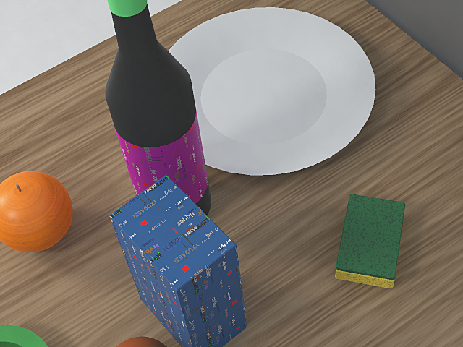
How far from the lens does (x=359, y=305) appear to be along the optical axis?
735mm

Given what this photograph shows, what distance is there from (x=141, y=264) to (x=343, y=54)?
40.2 cm

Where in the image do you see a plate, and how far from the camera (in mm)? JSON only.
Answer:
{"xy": [275, 89], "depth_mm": 895}

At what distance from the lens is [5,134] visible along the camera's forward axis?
2.917 feet

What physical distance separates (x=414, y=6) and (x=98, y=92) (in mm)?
395

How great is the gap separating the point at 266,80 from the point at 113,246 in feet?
0.891

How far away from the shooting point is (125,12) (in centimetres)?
57.4

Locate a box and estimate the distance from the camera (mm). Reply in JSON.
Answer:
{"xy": [181, 265], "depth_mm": 593}

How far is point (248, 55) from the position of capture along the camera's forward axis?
3.049 ft

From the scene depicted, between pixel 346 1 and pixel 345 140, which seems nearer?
pixel 345 140

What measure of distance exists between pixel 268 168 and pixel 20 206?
0.256m

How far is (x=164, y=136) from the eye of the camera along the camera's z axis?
2.179 feet

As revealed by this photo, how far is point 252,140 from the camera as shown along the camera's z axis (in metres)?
0.854

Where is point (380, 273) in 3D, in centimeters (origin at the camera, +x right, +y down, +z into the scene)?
(14.1, 9.5, 72.5)

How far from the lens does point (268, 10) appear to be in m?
0.948

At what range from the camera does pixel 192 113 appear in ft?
2.218

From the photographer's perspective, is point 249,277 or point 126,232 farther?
point 249,277

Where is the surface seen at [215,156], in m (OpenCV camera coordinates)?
(-0.018, -0.018, 0.829)

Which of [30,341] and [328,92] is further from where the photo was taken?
[328,92]
